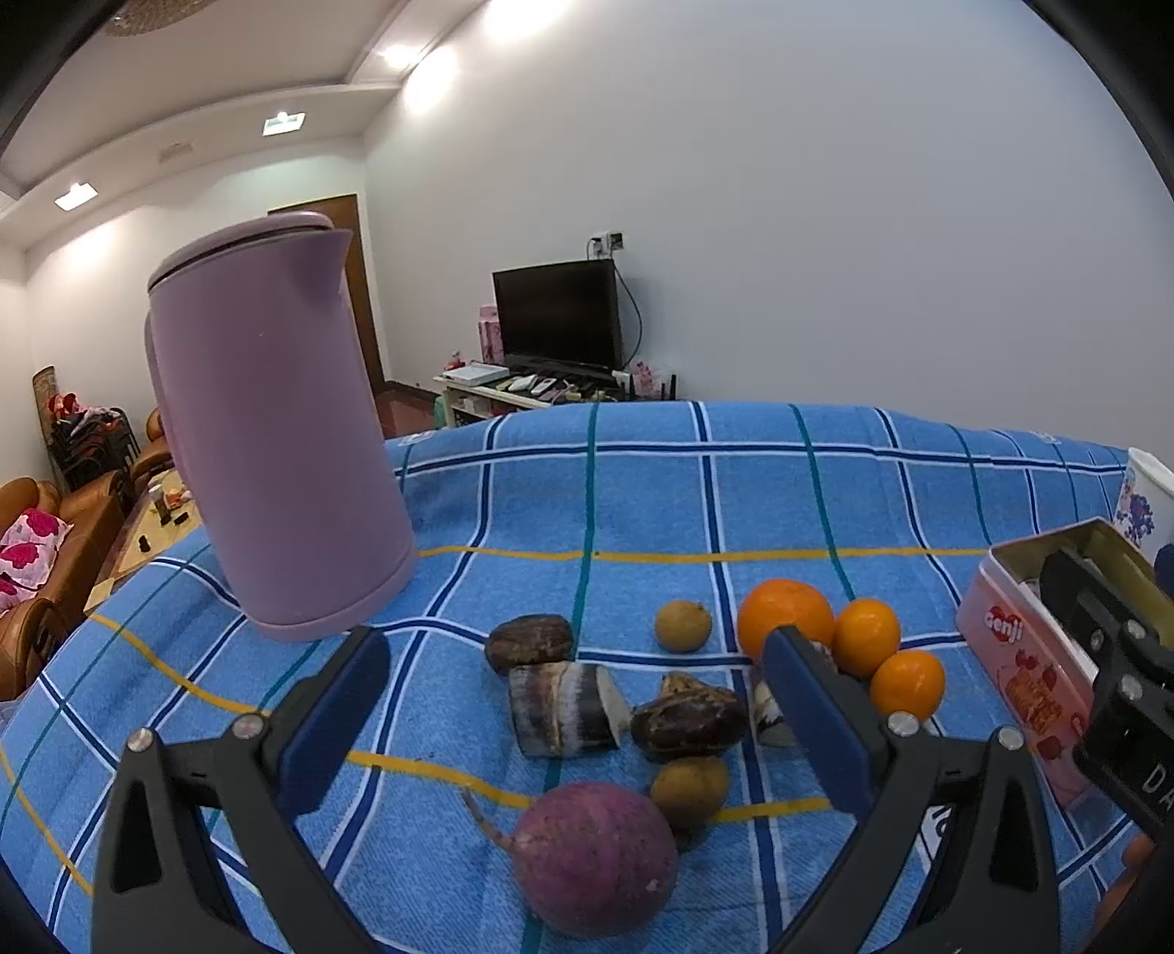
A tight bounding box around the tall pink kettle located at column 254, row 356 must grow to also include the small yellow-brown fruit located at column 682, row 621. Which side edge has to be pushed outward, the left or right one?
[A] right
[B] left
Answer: A
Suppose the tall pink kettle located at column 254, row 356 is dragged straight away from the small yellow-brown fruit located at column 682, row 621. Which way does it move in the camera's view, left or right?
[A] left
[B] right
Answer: A
